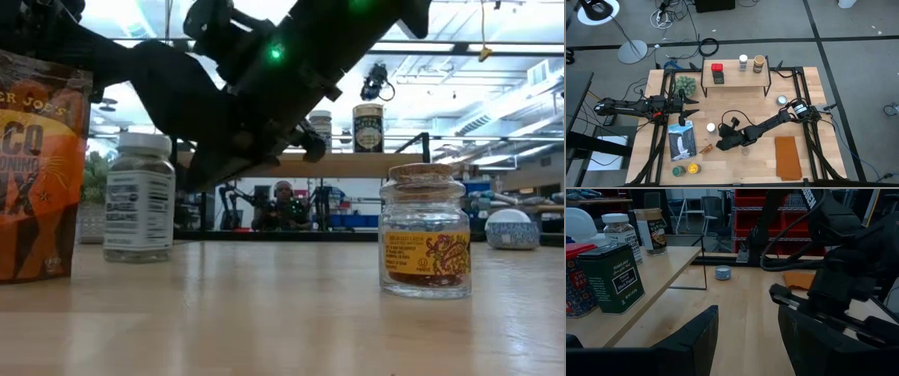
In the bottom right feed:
<question>Suppose you drive the end effector forward by 2 inches. Would you still come up short of the dark green tin near (612,277)?</question>
<answer>Yep.</answer>
<question>What's the horizontal offset of the dark green tin near (612,277) from the tool tip in this view? I need it in inches. Reply in plain English.</question>
<answer>It comes to 6.3 inches left.</answer>
